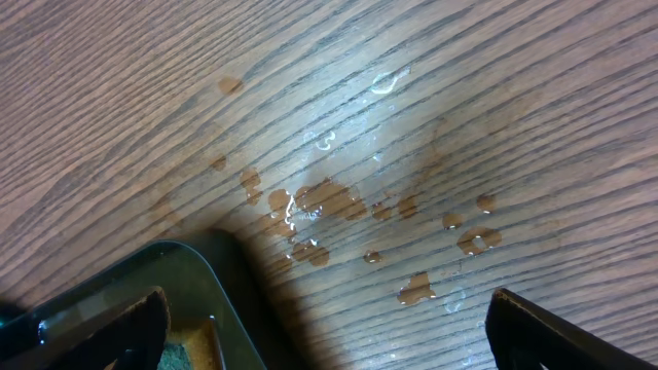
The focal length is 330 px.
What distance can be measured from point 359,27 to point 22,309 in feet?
1.01

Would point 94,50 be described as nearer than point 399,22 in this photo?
No

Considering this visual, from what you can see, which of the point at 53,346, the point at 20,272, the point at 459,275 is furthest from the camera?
the point at 20,272

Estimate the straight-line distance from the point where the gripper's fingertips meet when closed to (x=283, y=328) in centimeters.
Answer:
12.3

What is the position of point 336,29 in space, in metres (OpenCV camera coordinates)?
(0.005, -0.079, 0.170)

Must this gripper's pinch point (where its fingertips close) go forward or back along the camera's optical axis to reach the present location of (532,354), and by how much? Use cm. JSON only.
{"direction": "back", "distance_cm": 1.8}

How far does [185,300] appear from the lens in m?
0.21

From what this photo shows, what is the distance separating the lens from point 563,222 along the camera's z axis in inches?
6.43

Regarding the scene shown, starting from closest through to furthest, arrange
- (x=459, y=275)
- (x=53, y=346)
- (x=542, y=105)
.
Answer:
(x=53, y=346) → (x=542, y=105) → (x=459, y=275)

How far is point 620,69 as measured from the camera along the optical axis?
149mm

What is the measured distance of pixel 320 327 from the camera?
199 millimetres

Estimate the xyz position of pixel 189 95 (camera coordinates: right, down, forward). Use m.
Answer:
(-0.079, -0.051, 0.192)

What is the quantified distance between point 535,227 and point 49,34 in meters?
0.30

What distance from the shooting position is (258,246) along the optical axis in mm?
199

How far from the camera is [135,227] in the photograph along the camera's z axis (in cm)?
21.4

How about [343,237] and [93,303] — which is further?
[93,303]

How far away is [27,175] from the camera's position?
0.22 meters

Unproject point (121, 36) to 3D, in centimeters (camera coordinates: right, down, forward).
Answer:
(-12.0, -8.7, 19.4)

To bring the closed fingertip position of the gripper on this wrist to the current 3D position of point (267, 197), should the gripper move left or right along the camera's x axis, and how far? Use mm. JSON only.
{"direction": "left", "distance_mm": 33}

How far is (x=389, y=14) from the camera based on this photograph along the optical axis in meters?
0.16

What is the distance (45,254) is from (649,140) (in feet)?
1.18

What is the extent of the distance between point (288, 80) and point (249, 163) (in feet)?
0.17

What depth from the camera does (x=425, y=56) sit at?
0.539ft

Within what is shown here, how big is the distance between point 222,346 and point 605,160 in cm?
23.4

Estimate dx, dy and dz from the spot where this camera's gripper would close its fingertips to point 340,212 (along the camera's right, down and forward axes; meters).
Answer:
(0.008, -0.019, 0.090)

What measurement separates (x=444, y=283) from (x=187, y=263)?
0.499 ft
